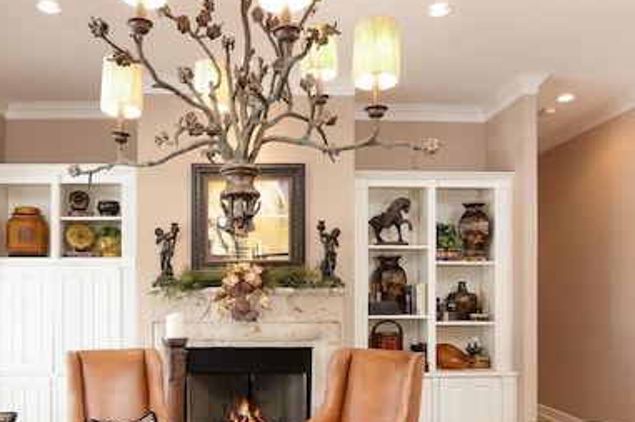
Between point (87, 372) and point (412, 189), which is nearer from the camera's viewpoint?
point (87, 372)

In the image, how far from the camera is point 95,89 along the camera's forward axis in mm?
4717

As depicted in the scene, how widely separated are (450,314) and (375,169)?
4.94 ft

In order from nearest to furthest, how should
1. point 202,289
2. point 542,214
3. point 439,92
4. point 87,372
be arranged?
point 87,372
point 202,289
point 439,92
point 542,214

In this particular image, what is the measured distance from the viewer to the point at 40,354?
4.40 m

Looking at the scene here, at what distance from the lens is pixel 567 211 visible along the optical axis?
6356 millimetres

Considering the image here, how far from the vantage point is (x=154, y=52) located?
4104 millimetres

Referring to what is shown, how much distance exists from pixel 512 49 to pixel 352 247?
1.79 metres

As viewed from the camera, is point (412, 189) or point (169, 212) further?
point (412, 189)

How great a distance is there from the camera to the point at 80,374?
3.53m

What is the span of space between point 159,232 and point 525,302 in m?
3.01

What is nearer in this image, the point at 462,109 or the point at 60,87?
the point at 60,87

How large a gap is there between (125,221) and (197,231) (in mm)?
637

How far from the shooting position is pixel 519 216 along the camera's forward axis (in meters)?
5.06

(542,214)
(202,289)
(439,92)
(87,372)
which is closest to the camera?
(87,372)

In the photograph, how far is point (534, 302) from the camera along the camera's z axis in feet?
16.2

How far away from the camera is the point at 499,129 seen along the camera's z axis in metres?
5.46

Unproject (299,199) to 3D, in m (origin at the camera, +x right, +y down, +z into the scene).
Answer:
(-0.16, -0.09, 4.66)

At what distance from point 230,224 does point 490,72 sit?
10.9 feet

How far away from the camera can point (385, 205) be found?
5.42 m

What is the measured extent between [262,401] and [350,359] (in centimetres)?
117

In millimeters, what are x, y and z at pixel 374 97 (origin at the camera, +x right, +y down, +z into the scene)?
(187, -387, 2108)

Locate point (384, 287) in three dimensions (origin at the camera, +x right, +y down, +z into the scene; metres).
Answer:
(0.55, 0.66, 5.05)
